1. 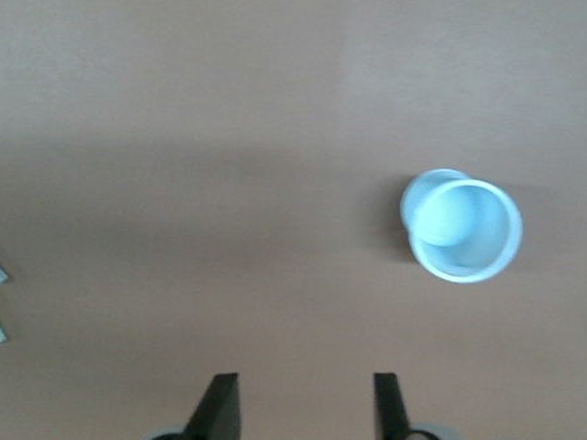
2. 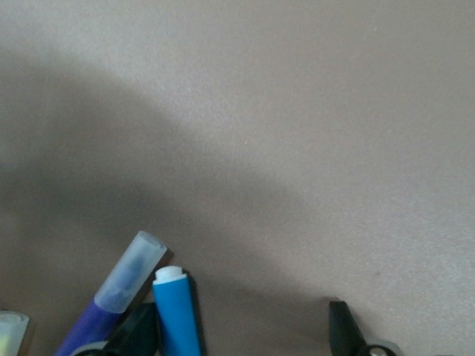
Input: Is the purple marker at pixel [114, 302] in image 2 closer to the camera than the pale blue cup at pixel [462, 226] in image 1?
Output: yes
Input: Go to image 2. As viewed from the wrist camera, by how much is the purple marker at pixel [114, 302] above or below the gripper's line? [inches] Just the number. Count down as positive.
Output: -0.5
